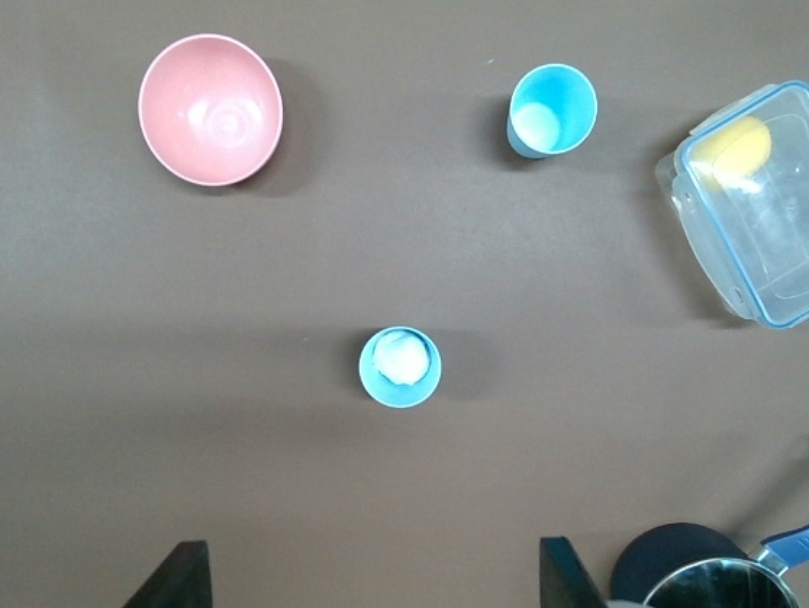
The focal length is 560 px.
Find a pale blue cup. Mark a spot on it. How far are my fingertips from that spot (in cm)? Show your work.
Where the fingertips would meet: pixel (376, 546), depth ~ 16.4 cm
Pale blue cup: pixel (553, 100), depth ~ 54.2 cm
Ahead = object depth - fingertip depth = 54.2 - 16.4 = 37.8 cm
Right of the fingertips ~ 14.6 cm
Down from the fingertips ~ -29.4 cm
Straight-line distance = sqrt(ahead**2 + right**2 + down**2) = sqrt(37.8**2 + 14.6**2 + (-29.4)**2) = 50.1 cm
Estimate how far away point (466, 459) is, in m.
0.622
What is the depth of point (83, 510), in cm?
63.3
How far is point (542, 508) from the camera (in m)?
0.630
